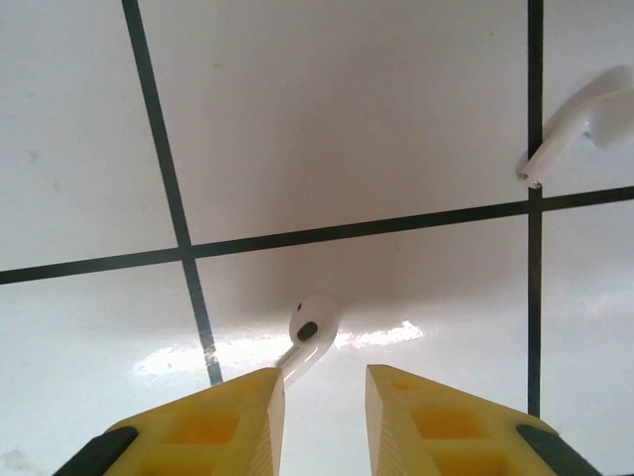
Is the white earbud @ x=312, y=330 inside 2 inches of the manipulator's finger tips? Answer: yes
